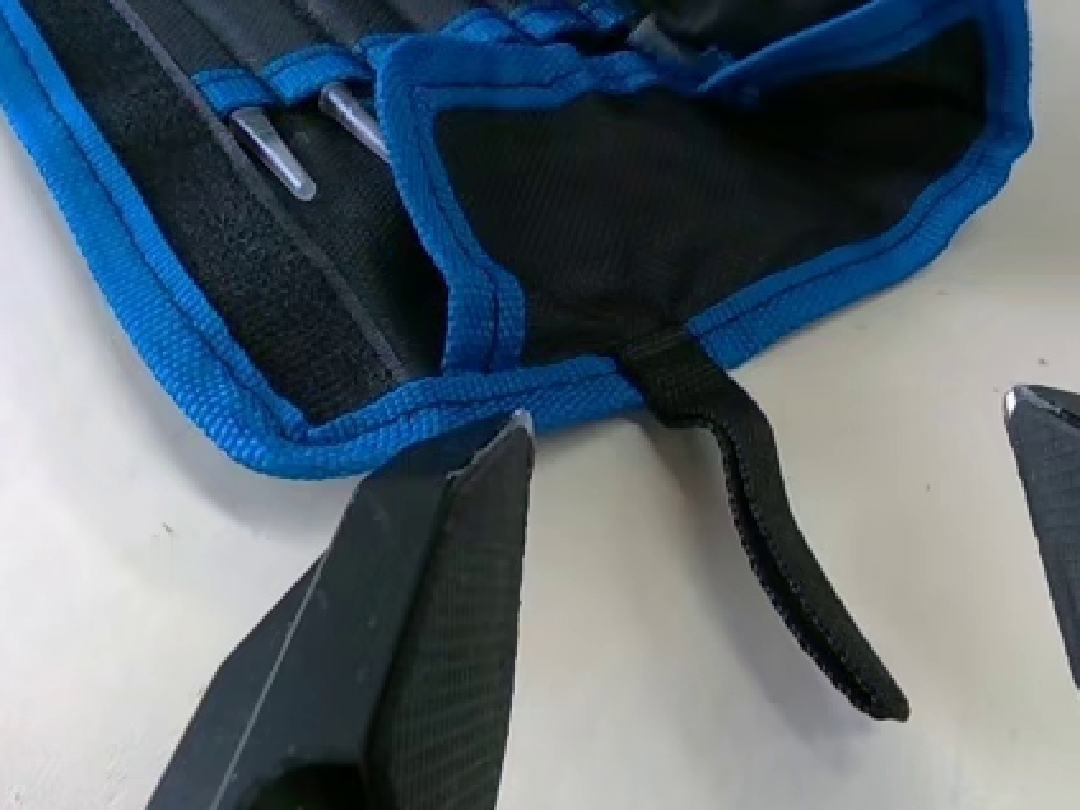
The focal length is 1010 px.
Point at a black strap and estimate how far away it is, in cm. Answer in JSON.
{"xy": [686, 388], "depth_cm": 14.7}
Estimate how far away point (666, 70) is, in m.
0.198
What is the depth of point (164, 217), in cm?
15.2
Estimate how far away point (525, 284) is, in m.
0.151
